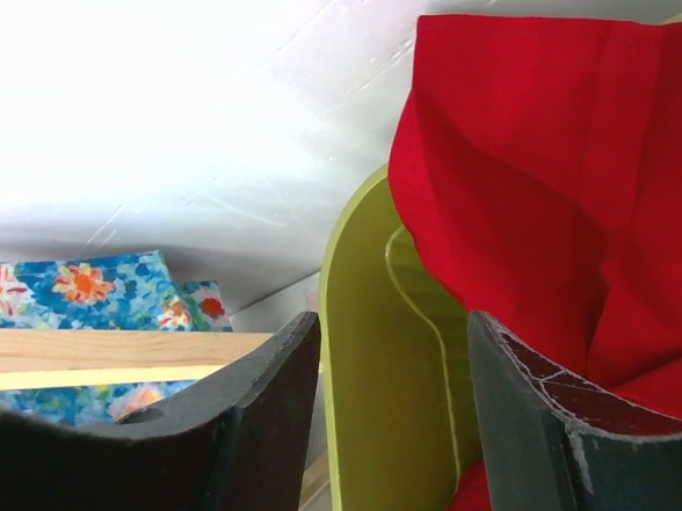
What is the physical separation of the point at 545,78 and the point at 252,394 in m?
0.19

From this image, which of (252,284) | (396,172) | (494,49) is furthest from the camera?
(252,284)

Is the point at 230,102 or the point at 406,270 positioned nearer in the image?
the point at 230,102

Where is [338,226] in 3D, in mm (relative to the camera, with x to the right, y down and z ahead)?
(-1, -17, 301)

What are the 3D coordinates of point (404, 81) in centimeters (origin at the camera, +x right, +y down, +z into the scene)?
(3.7, -10.1, 28.9)

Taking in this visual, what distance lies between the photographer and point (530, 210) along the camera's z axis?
0.23 meters

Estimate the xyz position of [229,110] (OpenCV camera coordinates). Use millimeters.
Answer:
(-63, -83, 299)

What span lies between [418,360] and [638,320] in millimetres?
156

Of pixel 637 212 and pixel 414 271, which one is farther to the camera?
pixel 414 271

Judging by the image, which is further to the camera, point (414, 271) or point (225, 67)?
point (414, 271)

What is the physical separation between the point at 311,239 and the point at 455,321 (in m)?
0.18

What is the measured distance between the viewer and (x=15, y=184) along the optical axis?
1.138 ft

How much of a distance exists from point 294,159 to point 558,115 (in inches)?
7.47

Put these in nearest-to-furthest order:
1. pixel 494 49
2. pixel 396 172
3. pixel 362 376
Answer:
pixel 494 49, pixel 396 172, pixel 362 376

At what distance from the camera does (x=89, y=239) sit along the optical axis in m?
0.43

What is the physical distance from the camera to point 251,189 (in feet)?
1.27

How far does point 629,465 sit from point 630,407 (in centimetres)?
3.5

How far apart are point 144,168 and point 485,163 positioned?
0.23m

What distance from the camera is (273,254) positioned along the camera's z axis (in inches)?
19.88

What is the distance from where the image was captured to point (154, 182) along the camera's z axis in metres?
0.36

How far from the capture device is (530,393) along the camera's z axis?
8.1 centimetres

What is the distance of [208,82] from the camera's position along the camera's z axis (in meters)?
0.28

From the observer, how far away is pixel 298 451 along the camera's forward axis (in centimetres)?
11.7
